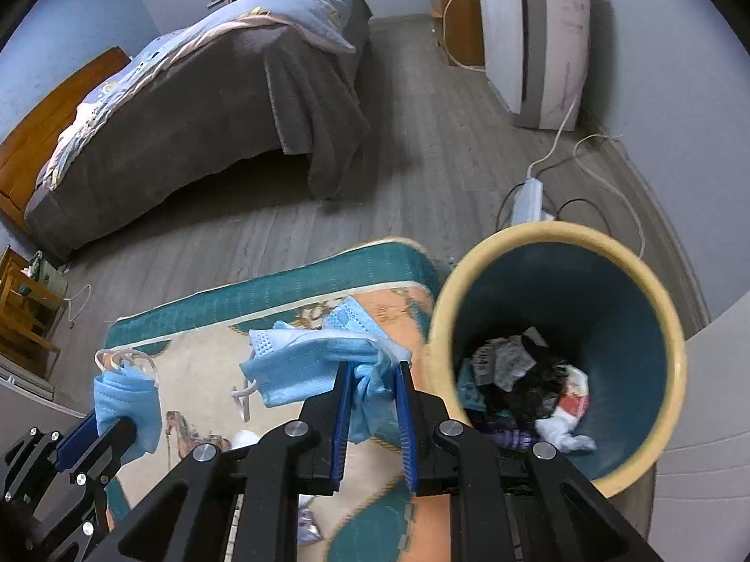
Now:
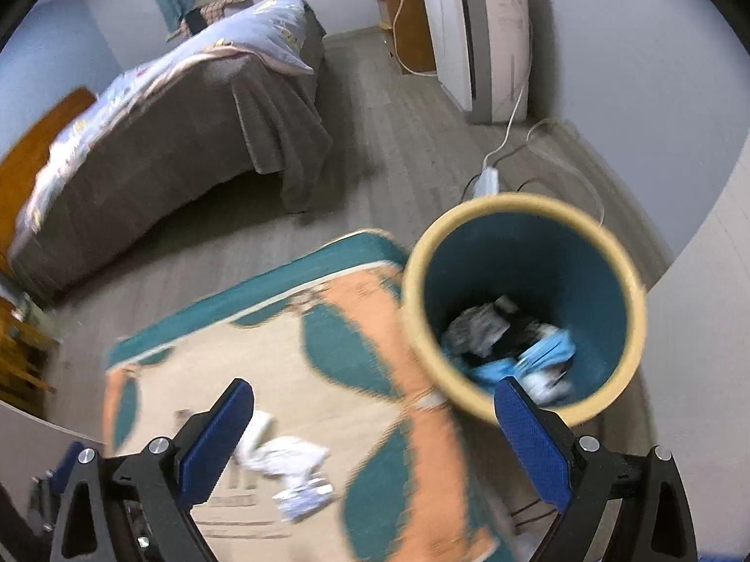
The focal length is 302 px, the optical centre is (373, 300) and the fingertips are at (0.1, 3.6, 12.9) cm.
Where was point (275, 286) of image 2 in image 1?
[285, 292]
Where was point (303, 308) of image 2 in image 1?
[314, 324]
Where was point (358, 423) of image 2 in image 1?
[357, 466]
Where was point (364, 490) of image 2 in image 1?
[353, 537]
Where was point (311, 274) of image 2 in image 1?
[328, 285]
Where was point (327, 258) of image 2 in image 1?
[348, 268]
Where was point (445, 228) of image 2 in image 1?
[489, 254]
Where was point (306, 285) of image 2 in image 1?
[320, 298]
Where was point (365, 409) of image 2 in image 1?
[367, 453]
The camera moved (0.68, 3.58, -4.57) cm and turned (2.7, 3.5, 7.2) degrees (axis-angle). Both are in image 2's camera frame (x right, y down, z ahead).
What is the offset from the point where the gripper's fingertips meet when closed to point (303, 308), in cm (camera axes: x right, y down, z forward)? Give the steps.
Same point in image 1: (314, 324)
Lens distortion: small
Corrected for the turn = (314, 324) rotated by (-2.7, -3.5, -7.2) degrees = (299, 347)
Shift in y = 347 - 308 = 39 px
Pixels from centre = 347 - 300 = 47 px
Depth = (focal length * move down - pixels from centre * move ahead) / shift = (302 * 3.58 - 47 * (-4.57)) / 39 = (1081.16 - (-214.79)) / 39 = 1295.95 / 39 = 33.2 cm
Right of the camera ≈ -7.9 cm
Down from the camera ≈ 0.9 cm
From the fingertips = (right, down, depth) - fingertips = (-7.9, 0.9, 33.2) - (0.1, 3.6, 12.9) = (-8.0, -2.7, 20.3) cm
Would the fingertips close on that exact spot? no
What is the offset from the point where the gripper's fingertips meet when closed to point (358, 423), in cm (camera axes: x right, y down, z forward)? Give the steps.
Same point in image 1: (357, 466)
Lens distortion: too large to triangulate
Depth by eye ≈ 25.6 cm
Right of the camera ≈ -1.4 cm
Down from the camera ≈ 11.1 cm
From the fingertips = (right, down, depth) - fingertips = (-1.4, 11.1, 25.6) - (0.1, 3.6, 12.9) = (-1.5, 7.5, 12.7) cm
Would the fingertips close on that exact spot? no
